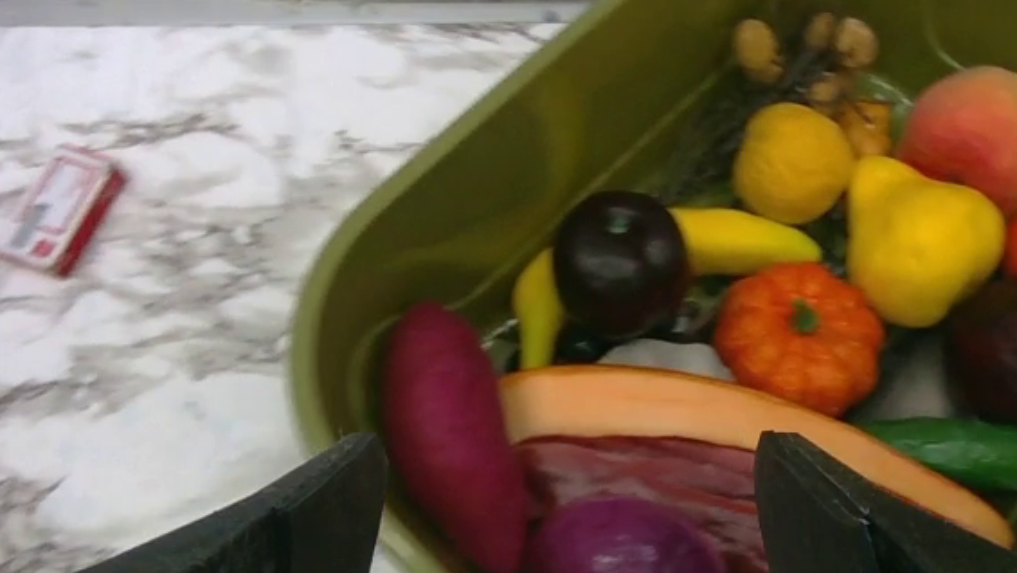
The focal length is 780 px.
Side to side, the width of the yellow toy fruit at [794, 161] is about 5 centimetres.
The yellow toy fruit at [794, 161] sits 37 centimetres from the camera.
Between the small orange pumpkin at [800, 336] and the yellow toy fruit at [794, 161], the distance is 8 centimetres.
